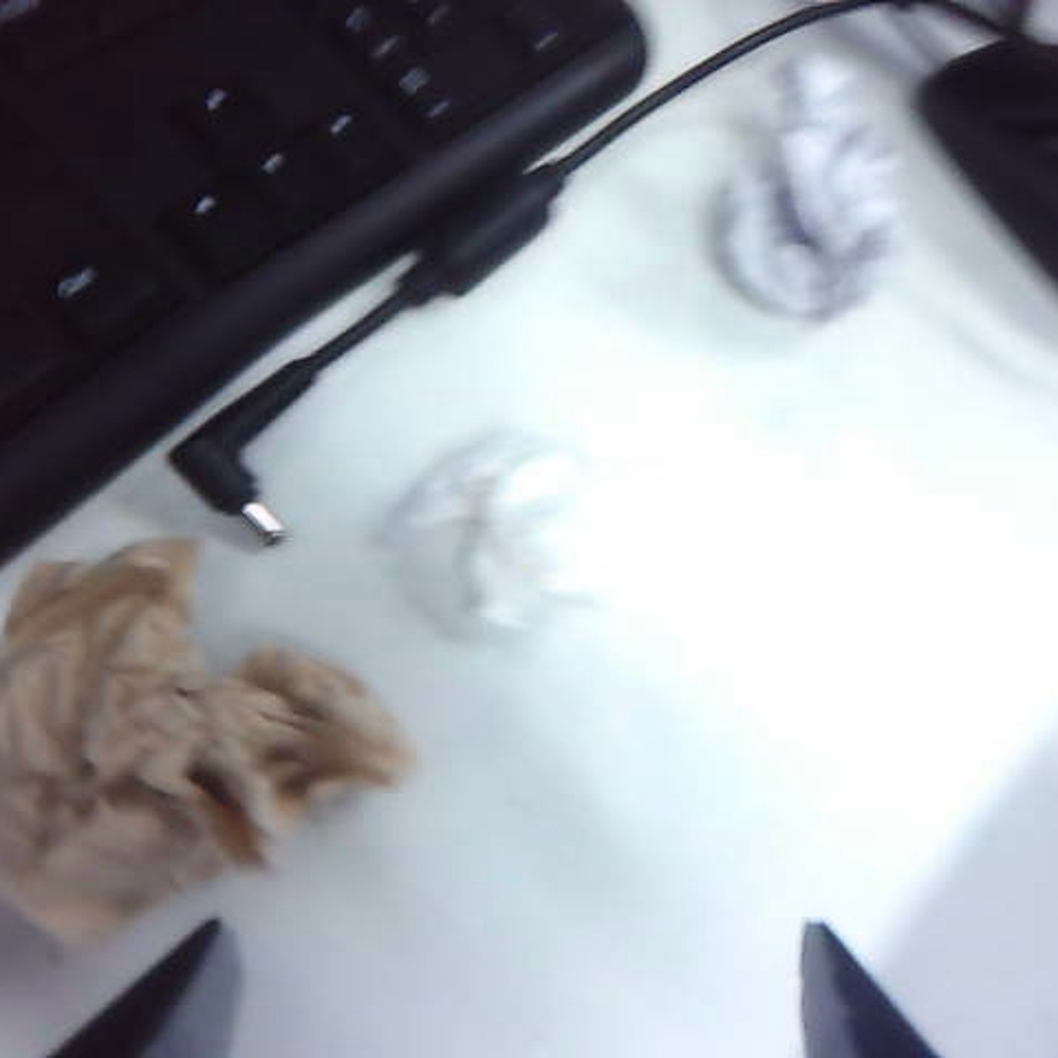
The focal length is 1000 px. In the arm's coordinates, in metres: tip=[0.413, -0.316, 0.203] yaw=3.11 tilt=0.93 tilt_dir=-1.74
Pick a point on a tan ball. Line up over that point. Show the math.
Tan ball: at (139, 739)
Spot straight below the gripper: (451, 952)
Error right in the picture ≈ -0.054 m
Error up in the picture ≈ 0.029 m
Picture right, in the arm's axes = (cos(yaw), sin(yaw)) = (cos(3.11), sin(3.11)) = (-1.000, 0.032)
Picture up, in the arm's axes = (-sin(yaw), cos(yaw)) = (-0.032, -1.000)
Move = error right × picture right + error up × picture up = -0.054 × (-1.000, 0.032) + 0.029 × (-0.032, -1.000) = (0.053, -0.031) m
Target = tip + move = (0.413, -0.316) + (0.053, -0.031) = (0.466, -0.347) m
Distance to move = √(0.053² + (-0.031)²) = 0.061 m
Lined up to begin with (within 0.02 m)? 0.061 ≥ 0.02, so no
